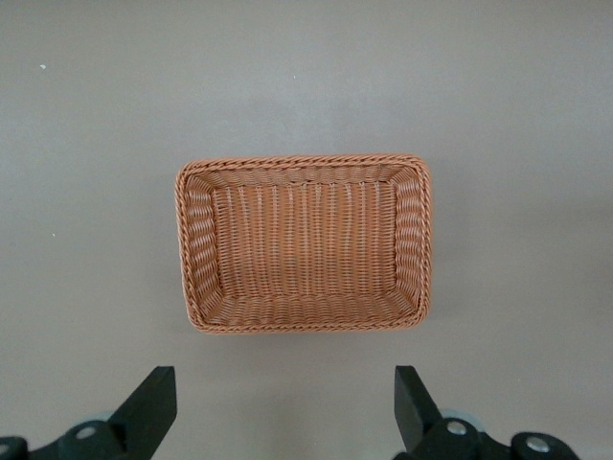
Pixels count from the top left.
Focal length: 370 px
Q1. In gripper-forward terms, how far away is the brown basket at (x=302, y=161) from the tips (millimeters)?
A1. around 339 mm

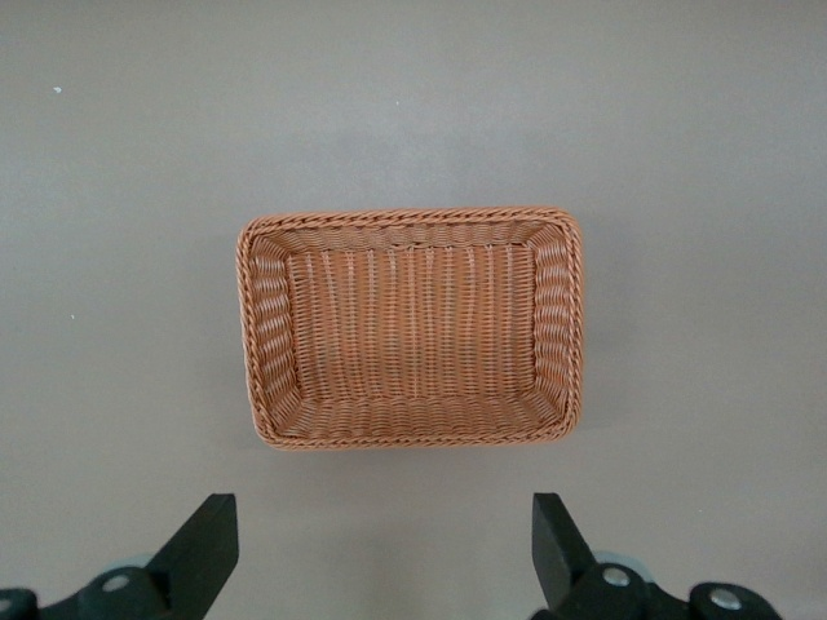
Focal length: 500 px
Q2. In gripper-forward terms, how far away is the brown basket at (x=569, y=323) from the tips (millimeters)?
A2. around 350 mm

